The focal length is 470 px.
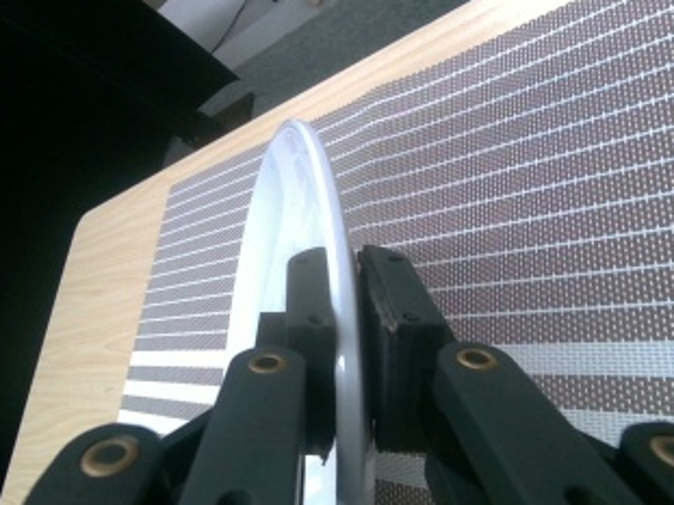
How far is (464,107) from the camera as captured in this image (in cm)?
23.6

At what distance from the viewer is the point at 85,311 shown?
459mm

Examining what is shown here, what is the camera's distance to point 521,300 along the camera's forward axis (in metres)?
0.188

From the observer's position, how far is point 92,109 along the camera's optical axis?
1352mm

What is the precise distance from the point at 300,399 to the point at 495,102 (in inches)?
7.93

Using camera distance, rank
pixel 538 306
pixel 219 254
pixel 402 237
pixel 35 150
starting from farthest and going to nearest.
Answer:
pixel 35 150 > pixel 219 254 > pixel 402 237 > pixel 538 306

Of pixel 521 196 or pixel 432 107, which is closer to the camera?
pixel 521 196

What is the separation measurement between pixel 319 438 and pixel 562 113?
0.181 meters

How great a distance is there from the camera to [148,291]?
385 millimetres

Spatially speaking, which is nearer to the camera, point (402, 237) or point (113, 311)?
point (402, 237)

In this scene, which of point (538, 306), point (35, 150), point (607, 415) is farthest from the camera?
point (35, 150)

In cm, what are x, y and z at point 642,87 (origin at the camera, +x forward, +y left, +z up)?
(18.5, -11.4, 6.2)

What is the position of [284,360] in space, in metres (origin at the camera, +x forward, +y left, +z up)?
(0.072, 0.008, -0.017)

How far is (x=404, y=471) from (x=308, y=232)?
4.15 inches

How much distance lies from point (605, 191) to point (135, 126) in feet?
5.001

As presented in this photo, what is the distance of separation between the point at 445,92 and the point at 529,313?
124 millimetres

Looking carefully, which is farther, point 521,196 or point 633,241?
point 521,196

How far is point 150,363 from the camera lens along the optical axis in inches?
13.67

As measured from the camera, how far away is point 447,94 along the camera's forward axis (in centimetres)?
24.5

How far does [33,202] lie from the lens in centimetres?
122.6

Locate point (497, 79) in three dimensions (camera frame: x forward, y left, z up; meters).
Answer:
(0.229, -0.076, 0.082)

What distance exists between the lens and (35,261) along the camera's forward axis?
1.214 metres

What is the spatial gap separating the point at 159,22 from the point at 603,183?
1423 mm
